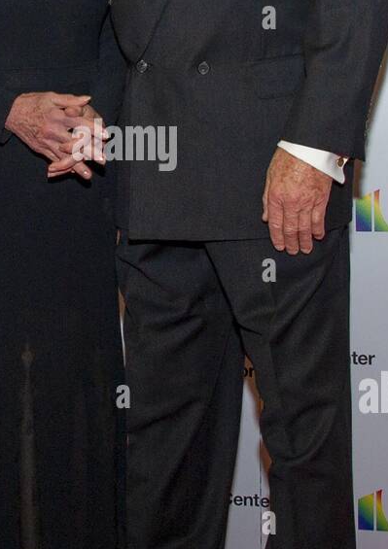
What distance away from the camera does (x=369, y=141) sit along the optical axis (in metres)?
3.10

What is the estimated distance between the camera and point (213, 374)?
2.44 m

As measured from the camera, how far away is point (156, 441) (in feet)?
8.02

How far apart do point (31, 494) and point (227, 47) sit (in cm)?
96

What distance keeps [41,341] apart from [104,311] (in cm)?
15

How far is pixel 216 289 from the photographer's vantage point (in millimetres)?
2386

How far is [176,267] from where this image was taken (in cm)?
235

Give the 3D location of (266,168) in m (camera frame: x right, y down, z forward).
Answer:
(0.13, -0.20, 2.19)

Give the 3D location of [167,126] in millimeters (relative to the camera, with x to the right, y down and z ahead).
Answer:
(-49, -277, 2217)

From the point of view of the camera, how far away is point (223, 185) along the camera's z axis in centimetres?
220

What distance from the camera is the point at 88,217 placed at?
238 centimetres

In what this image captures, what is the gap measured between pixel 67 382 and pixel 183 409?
24 cm

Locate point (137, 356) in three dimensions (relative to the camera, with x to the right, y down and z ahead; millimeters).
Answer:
(-114, 164, 2415)

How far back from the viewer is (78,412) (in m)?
2.39

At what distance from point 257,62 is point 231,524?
5.05ft

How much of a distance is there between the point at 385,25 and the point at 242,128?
31cm

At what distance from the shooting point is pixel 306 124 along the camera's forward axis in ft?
6.82

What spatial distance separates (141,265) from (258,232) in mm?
286
